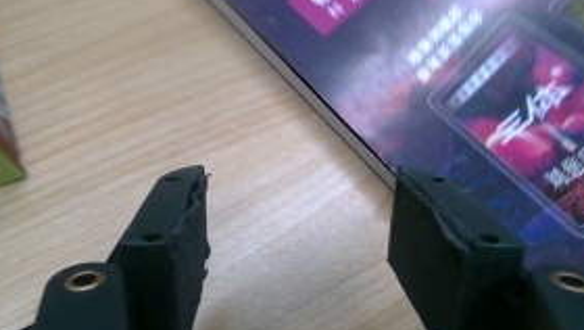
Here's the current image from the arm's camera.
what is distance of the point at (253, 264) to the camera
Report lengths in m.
0.124 m

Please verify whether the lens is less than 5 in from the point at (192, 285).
yes

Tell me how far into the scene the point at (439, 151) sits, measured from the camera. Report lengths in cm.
13.6 cm

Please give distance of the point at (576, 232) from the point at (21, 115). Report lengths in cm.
17.3 cm

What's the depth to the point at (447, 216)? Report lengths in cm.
7.9 cm

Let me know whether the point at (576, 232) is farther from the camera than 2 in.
yes

